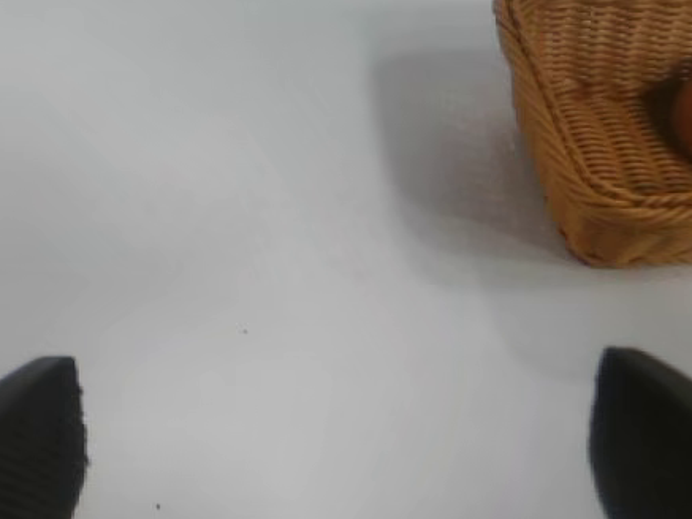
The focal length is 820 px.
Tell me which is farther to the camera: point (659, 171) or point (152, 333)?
point (659, 171)

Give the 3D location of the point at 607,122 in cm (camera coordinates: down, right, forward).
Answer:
(-8.7, 16.5, 51.7)

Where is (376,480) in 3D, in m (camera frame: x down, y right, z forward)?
(0.101, 0.014, 0.378)

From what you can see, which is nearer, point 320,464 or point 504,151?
point 320,464

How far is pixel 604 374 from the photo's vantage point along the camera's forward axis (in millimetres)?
120

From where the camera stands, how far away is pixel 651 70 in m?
0.53

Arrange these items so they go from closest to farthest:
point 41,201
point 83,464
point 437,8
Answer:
1. point 83,464
2. point 41,201
3. point 437,8

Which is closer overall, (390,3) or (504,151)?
(504,151)

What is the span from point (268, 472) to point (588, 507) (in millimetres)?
146

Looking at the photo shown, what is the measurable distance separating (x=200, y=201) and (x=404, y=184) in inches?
4.83

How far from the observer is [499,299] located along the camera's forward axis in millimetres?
446

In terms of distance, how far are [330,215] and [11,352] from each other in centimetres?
18.5

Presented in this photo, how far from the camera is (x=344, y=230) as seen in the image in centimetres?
47.0

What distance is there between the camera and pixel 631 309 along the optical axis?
0.45 m

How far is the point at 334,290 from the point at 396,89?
0.567ft

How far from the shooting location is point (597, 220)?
0.40 metres

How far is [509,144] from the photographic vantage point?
522 mm

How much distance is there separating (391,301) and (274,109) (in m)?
0.17

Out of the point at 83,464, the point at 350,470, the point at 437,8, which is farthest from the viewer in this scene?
the point at 437,8

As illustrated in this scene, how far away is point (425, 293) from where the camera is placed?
1.461ft

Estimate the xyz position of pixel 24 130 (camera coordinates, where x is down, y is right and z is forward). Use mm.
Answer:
(-80, -198, 504)

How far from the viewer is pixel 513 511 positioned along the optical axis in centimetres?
37.2

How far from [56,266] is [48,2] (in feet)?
0.79
